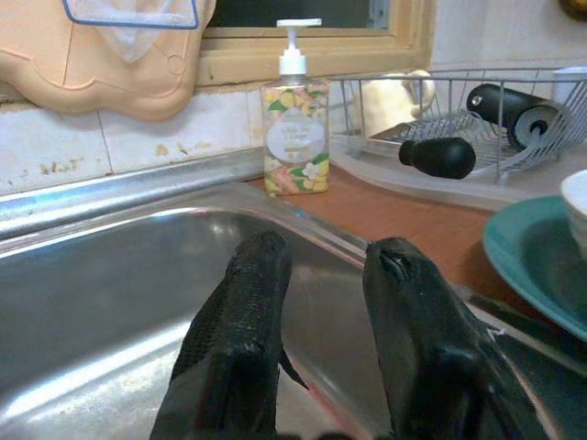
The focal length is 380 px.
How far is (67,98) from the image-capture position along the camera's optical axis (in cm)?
36.8

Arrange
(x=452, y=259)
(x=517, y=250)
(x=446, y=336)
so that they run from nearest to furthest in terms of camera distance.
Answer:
(x=446, y=336) < (x=517, y=250) < (x=452, y=259)

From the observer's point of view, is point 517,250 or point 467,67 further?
point 467,67

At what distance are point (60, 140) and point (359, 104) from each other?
1.218ft

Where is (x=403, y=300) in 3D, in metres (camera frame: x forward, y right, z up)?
(0.073, 0.021, -0.015)

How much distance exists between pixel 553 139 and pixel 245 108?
406 millimetres

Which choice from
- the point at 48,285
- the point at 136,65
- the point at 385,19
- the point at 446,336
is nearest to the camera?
the point at 446,336

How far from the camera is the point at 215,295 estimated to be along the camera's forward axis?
73 mm

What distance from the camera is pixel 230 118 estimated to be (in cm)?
49.2

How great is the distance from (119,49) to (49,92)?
8.0cm

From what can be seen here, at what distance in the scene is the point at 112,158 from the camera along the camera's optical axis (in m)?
0.42

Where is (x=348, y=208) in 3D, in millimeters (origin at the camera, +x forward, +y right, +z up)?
(392, 55, 14)

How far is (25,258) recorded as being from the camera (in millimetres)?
323

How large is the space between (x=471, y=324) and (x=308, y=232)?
0.891 ft

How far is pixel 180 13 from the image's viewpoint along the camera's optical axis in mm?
375

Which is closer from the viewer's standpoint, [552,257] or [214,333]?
[214,333]

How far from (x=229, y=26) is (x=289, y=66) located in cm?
18.4

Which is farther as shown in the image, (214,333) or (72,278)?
(72,278)

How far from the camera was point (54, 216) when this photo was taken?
37.0cm

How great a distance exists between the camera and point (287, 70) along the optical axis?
0.40 m

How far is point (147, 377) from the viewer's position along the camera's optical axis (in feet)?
1.22

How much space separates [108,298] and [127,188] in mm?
124

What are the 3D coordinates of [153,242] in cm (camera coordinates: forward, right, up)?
(37.8, -14.6, -2.1)
